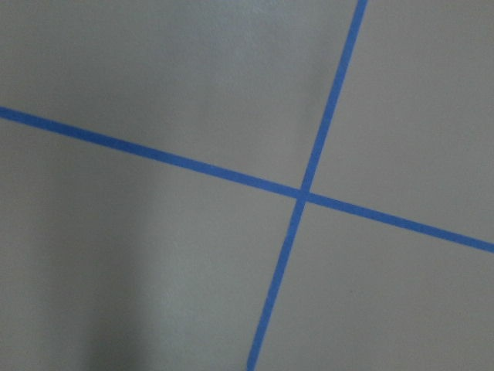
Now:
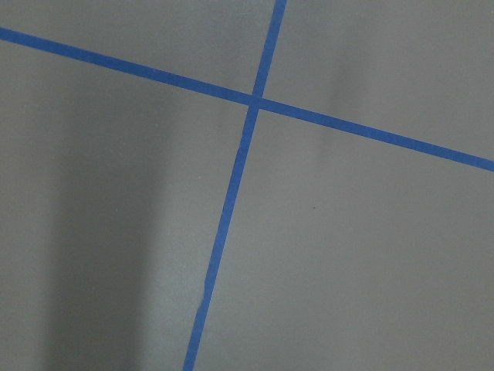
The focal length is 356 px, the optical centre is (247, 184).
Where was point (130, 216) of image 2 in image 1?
[193, 323]
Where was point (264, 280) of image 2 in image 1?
out of view
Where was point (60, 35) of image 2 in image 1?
[137, 156]
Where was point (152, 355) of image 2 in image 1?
out of view
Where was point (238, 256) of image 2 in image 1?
[291, 357]
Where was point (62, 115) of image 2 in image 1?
[134, 230]
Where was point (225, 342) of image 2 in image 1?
out of view
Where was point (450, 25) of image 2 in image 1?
[477, 147]
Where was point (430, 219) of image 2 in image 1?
[458, 316]
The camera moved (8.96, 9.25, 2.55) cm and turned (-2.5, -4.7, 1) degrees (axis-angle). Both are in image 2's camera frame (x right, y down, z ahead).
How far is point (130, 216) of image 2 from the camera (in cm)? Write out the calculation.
Same point in image 1: (193, 323)
Lens distortion: small
Corrected for the turn = (193, 323) rotated by (2.5, 4.7, -1) degrees = (225, 305)
Shift in x = 225 - 130 = 95 px
Pixels from centre = 225 - 247 = -22 px
Depth = (focal length · move right - pixels from centre · move ahead) / shift = (356 · 8.96 - (-22) · 2.55) / 95 = (3189.76 - (-56.1)) / 95 = 3245.86 / 95 = 34.2 cm
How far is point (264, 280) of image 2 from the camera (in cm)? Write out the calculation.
Same point in image 1: out of view, so can't triangulate
Estimated depth ≈ 35.6 cm
